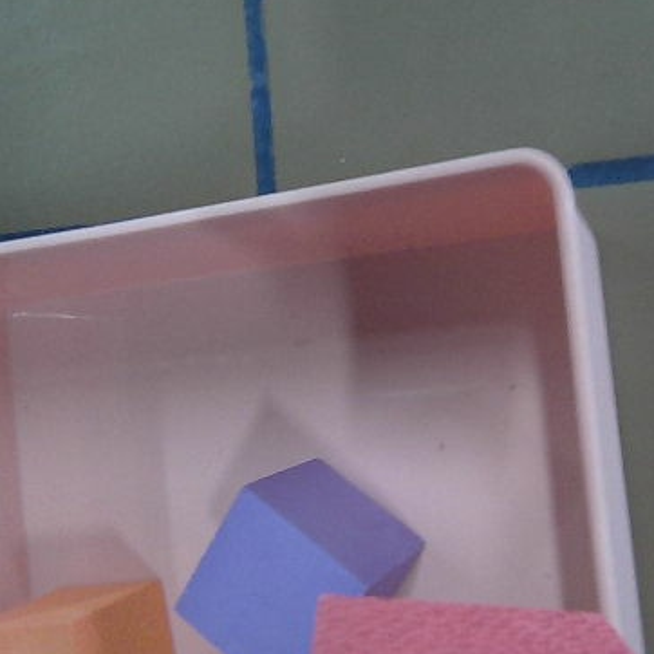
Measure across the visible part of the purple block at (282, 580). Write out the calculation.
Physical size ≈ 8.2 cm
Edges: (222, 651), (360, 491)
Apparent size = √((360 − 222)² + (651 − 491)²) = 211 px
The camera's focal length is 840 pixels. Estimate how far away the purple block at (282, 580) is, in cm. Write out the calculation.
Distance = focal length × physical size / apparent size = 840 × 8.2 / 211 = 32.6 cm
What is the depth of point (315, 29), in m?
0.37
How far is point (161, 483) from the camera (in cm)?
40.1
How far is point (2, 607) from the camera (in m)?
0.42
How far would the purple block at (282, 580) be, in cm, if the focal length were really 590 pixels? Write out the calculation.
Distance = focal length × physical size / apparent size = 590 × 8.2 / 211 = 22.9 cm
